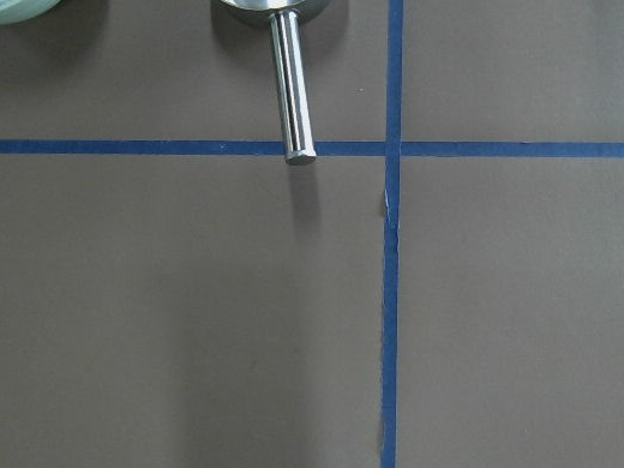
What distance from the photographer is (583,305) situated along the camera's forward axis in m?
0.362

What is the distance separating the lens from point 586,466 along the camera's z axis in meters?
0.357

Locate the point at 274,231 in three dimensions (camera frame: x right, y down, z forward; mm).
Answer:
(-26, -2, 382)

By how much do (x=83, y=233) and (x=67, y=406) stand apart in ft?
0.393

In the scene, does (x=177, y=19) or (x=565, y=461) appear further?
(x=177, y=19)

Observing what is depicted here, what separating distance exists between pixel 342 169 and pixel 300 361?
13.4 centimetres

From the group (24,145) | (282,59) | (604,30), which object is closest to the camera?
(282,59)

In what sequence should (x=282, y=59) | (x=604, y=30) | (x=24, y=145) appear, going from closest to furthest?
(x=282, y=59), (x=604, y=30), (x=24, y=145)

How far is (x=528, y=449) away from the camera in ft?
1.184

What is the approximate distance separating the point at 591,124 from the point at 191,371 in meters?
0.318

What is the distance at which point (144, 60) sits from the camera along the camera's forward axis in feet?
1.297

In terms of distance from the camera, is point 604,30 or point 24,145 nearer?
point 604,30

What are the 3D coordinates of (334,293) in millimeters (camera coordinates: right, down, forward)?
(15, 40, 377)

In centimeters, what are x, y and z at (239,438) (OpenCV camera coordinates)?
(-4.9, 13.8, 37.8)

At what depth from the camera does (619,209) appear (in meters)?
0.363

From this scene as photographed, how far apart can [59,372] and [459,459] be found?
27.8cm

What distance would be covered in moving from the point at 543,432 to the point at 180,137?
0.315 meters

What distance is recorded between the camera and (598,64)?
0.368 meters

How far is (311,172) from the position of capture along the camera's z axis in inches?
15.03

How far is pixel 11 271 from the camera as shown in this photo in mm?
397

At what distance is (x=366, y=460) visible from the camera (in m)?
0.370

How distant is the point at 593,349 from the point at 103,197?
1.141 feet

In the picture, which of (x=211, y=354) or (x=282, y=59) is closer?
(x=282, y=59)
